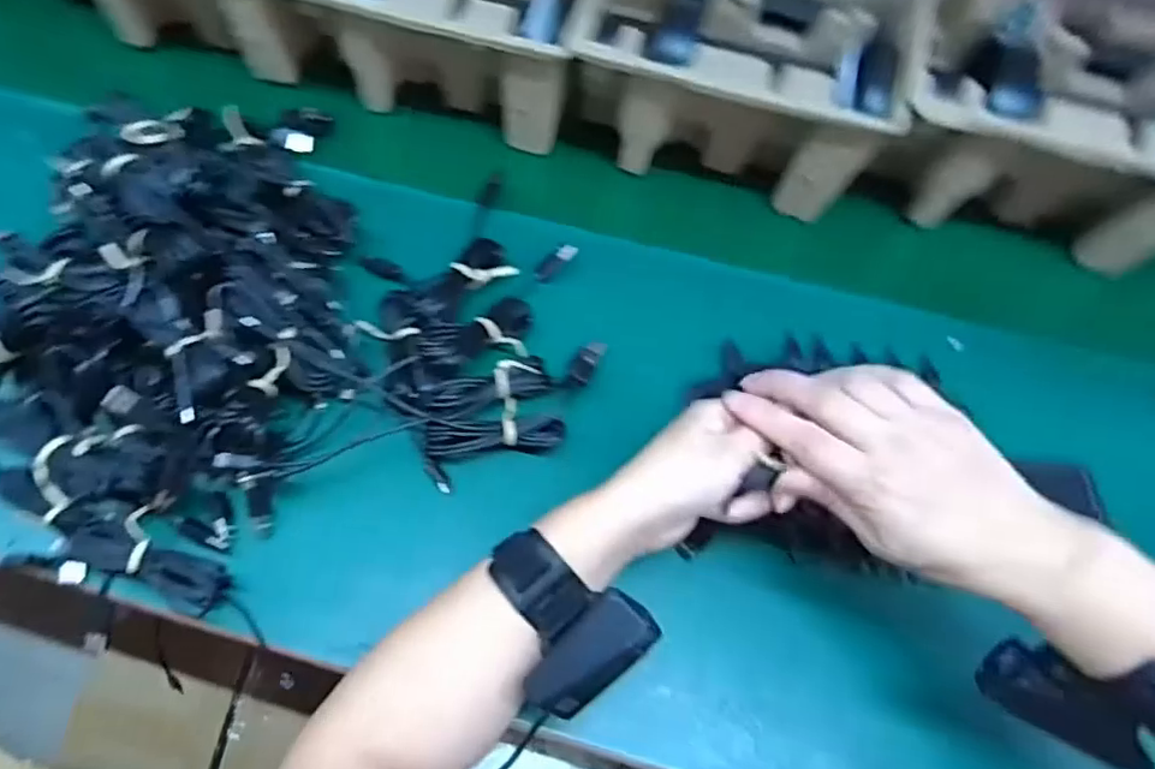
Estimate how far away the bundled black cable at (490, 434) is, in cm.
45.7
